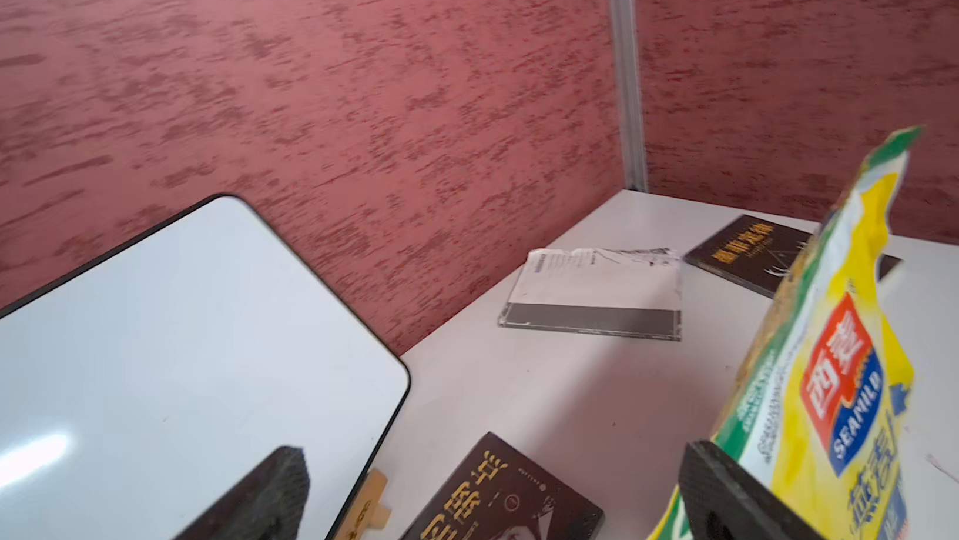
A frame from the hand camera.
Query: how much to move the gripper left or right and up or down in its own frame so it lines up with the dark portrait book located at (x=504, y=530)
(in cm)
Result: Right 0.9 centimeters, down 30.1 centimeters
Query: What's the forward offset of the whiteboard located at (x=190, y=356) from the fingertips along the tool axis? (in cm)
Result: 19.9 centimeters
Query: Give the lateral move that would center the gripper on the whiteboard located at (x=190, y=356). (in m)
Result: Left 0.262 meters
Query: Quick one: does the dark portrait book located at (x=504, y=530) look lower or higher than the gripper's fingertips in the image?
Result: Lower
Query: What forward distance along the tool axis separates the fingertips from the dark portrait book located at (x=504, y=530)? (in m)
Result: 0.148 meters
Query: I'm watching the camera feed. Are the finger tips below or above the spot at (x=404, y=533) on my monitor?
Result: Above
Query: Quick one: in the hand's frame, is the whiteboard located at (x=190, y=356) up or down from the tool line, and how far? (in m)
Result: Down 0.152 meters
